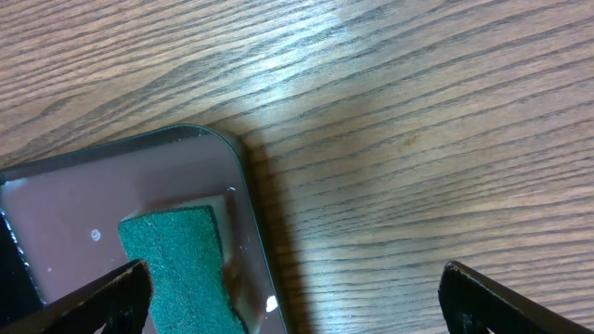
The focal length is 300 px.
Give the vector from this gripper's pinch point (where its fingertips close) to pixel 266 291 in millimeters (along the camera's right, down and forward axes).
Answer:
(-18, 47, 100)

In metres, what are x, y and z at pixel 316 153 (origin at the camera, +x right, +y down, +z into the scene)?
(0.013, -0.007, 0.175)

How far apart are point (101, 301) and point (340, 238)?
13.7 centimetres

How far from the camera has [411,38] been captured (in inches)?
6.18

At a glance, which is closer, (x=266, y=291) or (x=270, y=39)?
(x=270, y=39)

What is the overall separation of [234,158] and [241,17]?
0.253ft

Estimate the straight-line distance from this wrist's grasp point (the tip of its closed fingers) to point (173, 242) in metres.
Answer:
0.09

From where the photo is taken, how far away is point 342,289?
0.19 m

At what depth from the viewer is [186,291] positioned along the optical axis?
16.6 centimetres

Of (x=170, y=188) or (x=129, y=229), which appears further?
(x=170, y=188)

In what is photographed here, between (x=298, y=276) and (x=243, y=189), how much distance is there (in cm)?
6.8

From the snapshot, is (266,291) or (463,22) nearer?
(463,22)

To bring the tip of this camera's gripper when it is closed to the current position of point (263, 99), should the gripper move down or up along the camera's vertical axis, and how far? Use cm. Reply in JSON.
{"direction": "up", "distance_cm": 7.2}

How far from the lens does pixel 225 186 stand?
180 millimetres

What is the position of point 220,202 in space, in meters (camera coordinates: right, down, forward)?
(-0.044, 0.022, 0.182)

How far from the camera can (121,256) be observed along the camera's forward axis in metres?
0.20

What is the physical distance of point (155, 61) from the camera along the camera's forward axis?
17.0 centimetres

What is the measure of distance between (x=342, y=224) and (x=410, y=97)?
3.24 inches

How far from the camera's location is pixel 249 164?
17.8cm

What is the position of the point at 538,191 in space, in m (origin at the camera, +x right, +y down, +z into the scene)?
(0.139, 0.015, 0.170)

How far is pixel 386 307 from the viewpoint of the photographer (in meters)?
0.19

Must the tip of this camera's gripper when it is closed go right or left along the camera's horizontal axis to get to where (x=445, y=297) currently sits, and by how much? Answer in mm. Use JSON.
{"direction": "right", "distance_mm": 47}

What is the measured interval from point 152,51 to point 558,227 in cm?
25.4

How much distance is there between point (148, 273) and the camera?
0.10m

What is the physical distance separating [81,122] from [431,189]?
0.699ft
